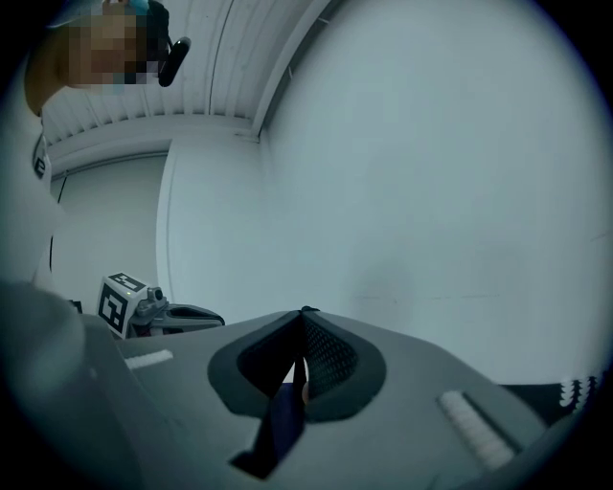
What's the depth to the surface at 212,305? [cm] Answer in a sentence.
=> The depth is 109.8cm.
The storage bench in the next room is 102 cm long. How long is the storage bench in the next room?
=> 102 cm
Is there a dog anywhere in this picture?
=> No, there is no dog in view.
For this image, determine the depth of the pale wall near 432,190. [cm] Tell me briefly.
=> 36.7cm from the camera.
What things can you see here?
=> I can see a person with a blurred face, dark gripper jaws on a grey body, another device with a black-and-white square marker, pale walls and a ridged ceiling.
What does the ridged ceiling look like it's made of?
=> It seems to be made of corrugated metal panels.
